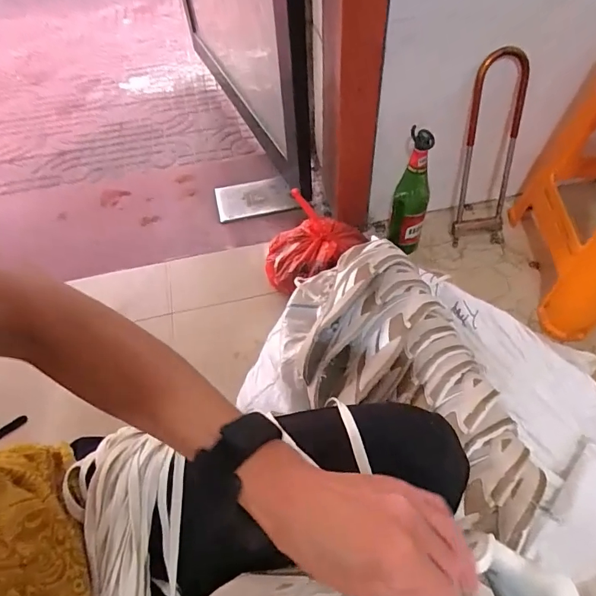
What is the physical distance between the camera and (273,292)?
0.903 m

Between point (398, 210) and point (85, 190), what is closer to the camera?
point (398, 210)

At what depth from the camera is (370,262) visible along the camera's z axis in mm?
651

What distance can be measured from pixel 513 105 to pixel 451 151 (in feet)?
0.480

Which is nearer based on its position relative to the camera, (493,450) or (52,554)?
(52,554)

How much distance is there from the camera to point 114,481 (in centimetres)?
36.3

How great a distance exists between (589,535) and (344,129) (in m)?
1.055

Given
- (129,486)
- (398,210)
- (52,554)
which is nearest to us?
(52,554)

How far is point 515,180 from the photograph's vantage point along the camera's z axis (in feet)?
3.564

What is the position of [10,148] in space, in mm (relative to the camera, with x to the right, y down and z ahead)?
(-781, -408, 1223)

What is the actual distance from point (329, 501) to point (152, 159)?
114.7 centimetres

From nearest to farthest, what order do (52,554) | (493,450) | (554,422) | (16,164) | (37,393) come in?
(52,554) → (493,450) → (554,422) → (37,393) → (16,164)

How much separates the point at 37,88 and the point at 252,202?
0.744 meters

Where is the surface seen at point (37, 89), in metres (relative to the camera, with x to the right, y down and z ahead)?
(-0.727, -0.582, 1.252)

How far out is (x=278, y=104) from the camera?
137.7cm

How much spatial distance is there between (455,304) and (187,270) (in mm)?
570

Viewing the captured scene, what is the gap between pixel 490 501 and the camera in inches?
19.27

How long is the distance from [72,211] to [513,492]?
110.6 centimetres

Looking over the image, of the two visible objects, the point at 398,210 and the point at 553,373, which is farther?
the point at 398,210

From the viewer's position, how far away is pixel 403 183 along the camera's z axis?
848 mm

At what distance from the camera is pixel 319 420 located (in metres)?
0.372

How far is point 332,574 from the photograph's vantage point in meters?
0.233

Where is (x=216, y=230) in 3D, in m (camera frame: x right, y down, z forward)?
(-0.197, -0.164, 1.069)
